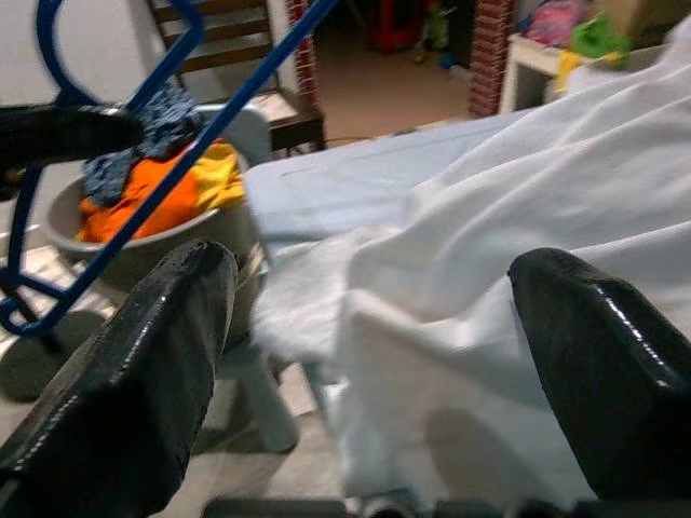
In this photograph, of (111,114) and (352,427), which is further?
(111,114)

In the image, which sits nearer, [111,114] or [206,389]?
[206,389]

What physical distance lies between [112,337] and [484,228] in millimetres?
99

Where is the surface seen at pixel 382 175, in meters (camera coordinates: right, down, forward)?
(0.029, -0.064, 0.356)

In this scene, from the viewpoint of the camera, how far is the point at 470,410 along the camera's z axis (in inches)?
5.07

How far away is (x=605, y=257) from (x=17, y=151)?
27.6 cm

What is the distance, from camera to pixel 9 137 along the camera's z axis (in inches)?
9.06

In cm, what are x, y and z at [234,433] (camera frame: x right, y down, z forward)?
(-25.1, 40.2, 98.1)

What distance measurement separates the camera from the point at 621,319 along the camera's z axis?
0.069 metres

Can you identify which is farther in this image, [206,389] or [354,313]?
[354,313]

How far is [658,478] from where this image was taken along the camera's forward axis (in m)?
0.062

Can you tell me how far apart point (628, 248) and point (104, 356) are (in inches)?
4.25

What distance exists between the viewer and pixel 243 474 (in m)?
0.912

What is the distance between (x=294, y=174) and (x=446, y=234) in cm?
25.3

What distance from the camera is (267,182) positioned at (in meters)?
0.362

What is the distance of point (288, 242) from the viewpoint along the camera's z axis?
293mm

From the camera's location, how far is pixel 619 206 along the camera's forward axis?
0.371ft

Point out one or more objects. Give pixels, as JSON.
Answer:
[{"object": "white cloth", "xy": [517, 248]}]
